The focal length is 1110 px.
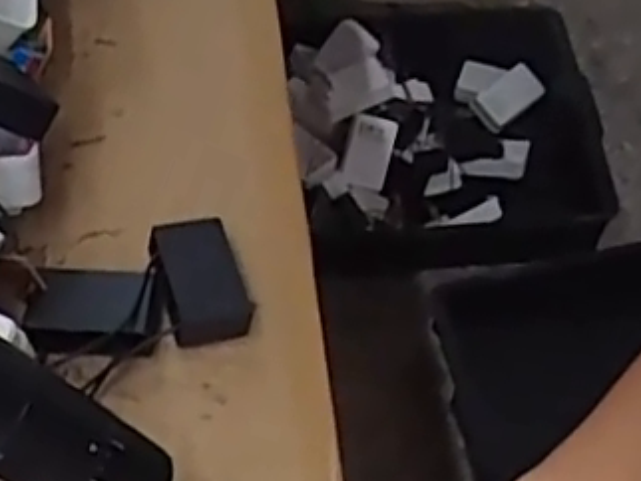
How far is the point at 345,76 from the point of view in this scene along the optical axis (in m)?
1.294

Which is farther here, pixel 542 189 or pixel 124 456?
pixel 542 189

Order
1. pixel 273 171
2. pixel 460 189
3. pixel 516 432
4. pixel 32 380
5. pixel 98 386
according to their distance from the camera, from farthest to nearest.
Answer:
pixel 460 189 → pixel 516 432 → pixel 273 171 → pixel 98 386 → pixel 32 380

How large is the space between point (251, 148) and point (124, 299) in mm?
98

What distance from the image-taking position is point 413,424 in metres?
1.181

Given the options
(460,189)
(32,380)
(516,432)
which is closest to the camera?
(32,380)

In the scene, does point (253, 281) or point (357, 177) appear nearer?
point (253, 281)

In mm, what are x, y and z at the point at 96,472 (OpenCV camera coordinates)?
(-68, 71, 336)

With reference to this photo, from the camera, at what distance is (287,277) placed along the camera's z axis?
45.3cm

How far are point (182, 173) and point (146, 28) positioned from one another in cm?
8.6

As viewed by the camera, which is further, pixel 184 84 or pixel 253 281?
pixel 184 84

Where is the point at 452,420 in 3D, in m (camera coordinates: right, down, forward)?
(0.140, 0.190, 1.180)

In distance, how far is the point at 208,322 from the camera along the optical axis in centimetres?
42.7

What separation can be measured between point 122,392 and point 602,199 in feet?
3.485

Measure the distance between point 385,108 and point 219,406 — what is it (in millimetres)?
910

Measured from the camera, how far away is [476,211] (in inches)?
50.28

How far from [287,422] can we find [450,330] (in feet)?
2.568

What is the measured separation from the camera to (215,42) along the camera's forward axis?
51.3 cm

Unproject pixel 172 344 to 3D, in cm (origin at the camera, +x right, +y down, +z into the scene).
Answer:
(-5.7, 4.0, 42.7)

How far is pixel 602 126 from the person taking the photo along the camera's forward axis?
1.431 m

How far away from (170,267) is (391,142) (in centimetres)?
89.4

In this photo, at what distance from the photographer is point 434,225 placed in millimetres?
1270

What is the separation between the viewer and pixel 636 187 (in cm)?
140.0
